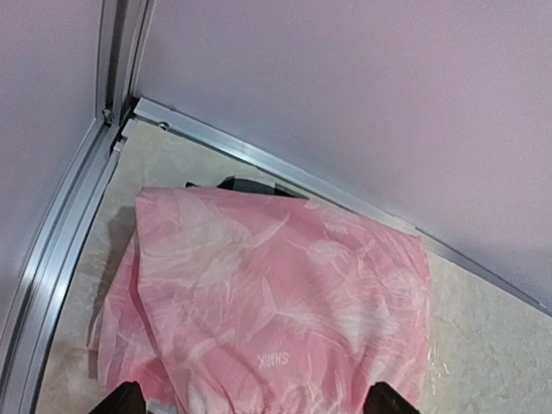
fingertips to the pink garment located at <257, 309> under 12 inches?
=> yep
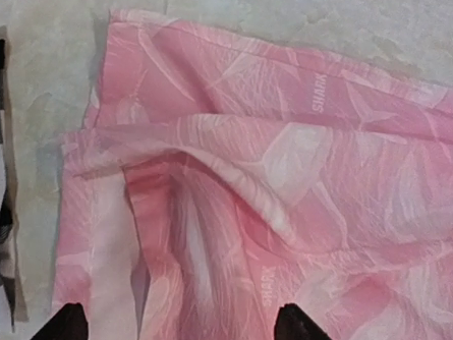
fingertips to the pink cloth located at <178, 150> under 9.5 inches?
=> yep
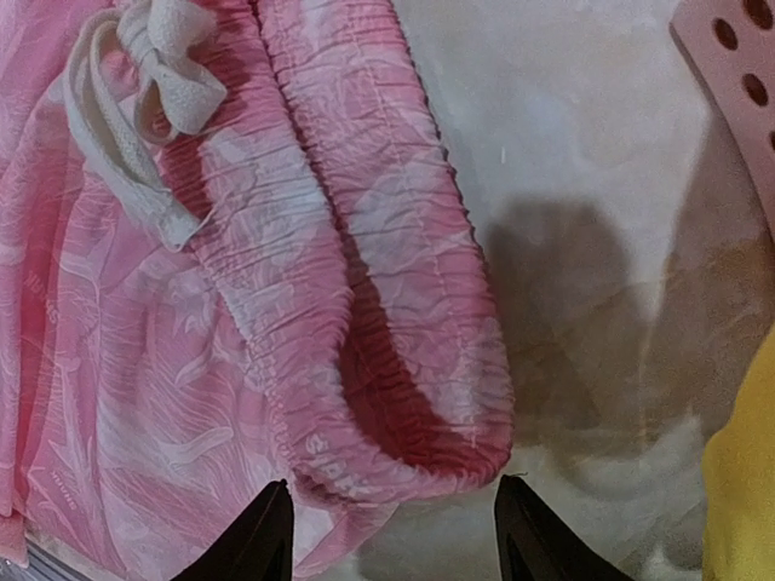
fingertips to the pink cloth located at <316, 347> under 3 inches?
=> yep
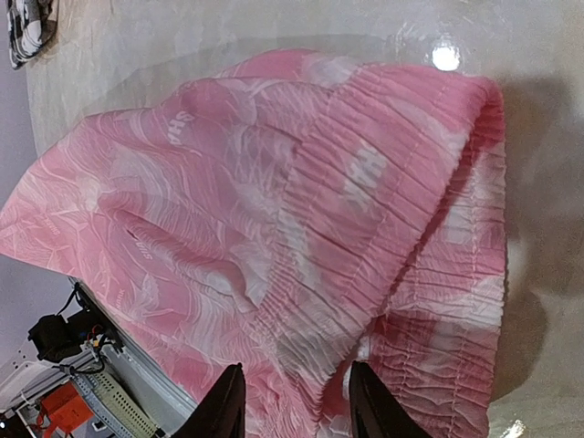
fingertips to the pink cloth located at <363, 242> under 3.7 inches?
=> yep
